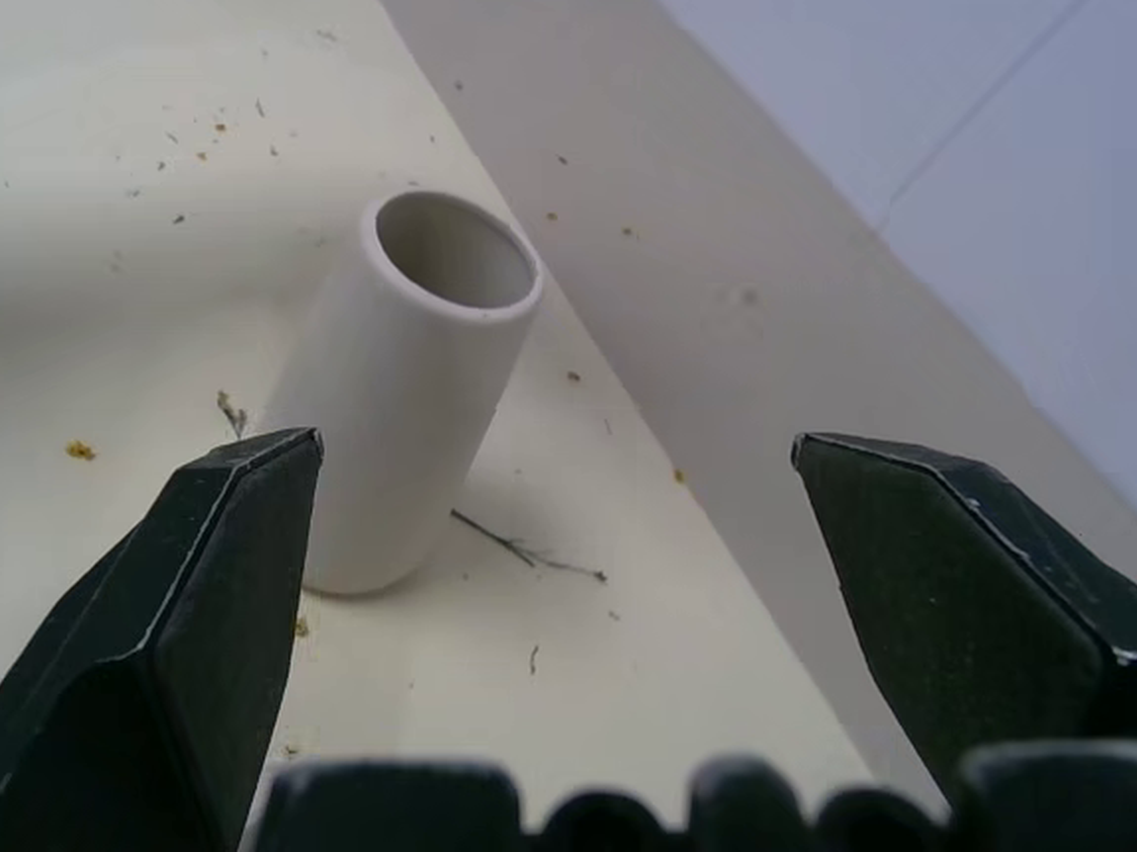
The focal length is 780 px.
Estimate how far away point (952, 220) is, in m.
0.624
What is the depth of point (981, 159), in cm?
60.2
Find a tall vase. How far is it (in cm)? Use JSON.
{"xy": [414, 400], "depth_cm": 23.0}
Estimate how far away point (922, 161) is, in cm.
63.8
